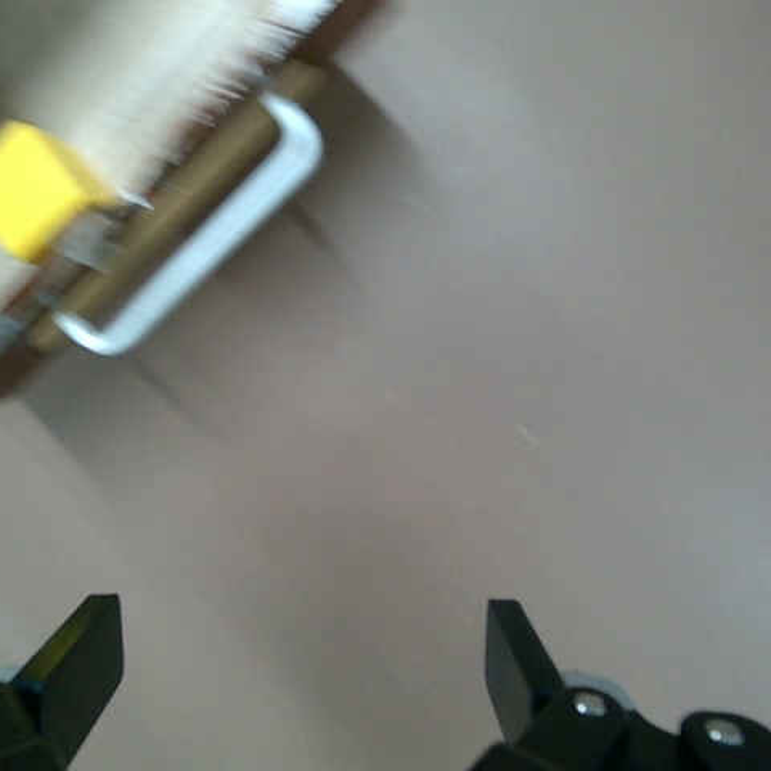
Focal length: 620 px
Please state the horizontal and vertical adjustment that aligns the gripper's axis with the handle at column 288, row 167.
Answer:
2.0cm to the left and 15.4cm up.
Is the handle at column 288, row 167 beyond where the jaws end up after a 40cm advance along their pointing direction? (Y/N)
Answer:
N.
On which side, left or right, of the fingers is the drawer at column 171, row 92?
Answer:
Left.
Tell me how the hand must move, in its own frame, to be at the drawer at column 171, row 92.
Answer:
8.7cm to the left, 20.1cm up and 20.4cm forward.
